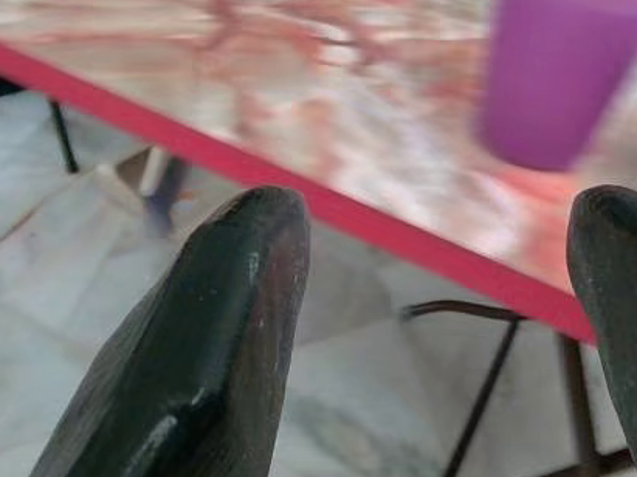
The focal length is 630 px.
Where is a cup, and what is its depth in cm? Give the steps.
Location: (564, 61)
Edges: (490, 46), (621, 85)
Size in the image = √((621 − 490)² + (85 − 46)²) = 137 px
Actual size ≈ 5.8 cm
Distance = focal length × actual size / size in the image = 630 × 5.8 / 137 = 26.7 cm
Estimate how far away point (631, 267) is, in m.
0.079
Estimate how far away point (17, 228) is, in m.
1.209
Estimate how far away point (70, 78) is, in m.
0.283
